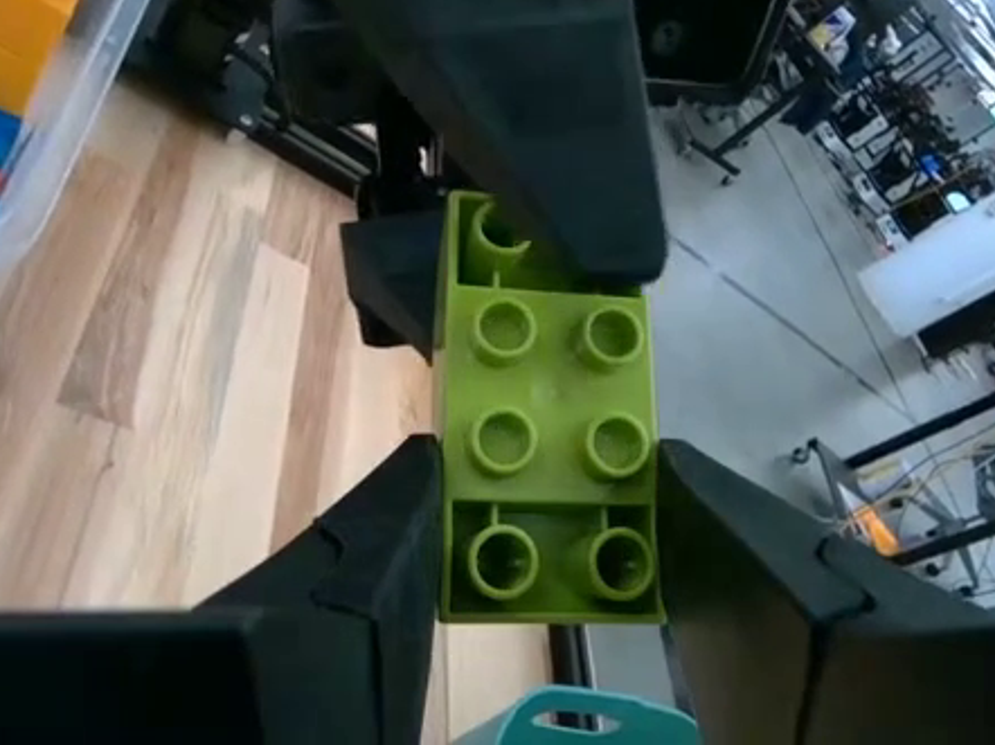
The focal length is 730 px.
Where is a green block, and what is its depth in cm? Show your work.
Position in the image: (541, 354)
Edges: (437, 409), (654, 405)
Apparent size = sqrt((654 - 437)^2 + (409 - 405)^2) = 217 px
Real size ≈ 3.1 cm
Distance = focal length * real size / apparent size = 730 * 3.1 / 217 = 10.4 cm
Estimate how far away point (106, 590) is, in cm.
35.1
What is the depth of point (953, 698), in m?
0.046
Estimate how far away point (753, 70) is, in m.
0.181
